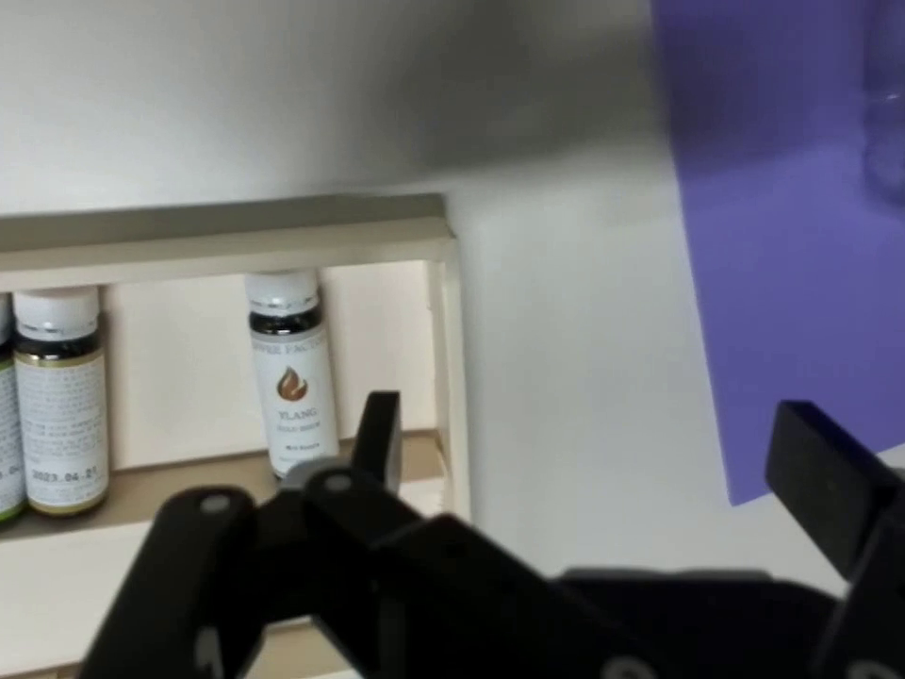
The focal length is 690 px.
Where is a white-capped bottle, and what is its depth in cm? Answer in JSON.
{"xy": [294, 383], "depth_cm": 23.0}
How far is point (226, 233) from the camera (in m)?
0.23
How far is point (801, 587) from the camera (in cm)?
9.6
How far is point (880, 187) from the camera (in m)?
0.27
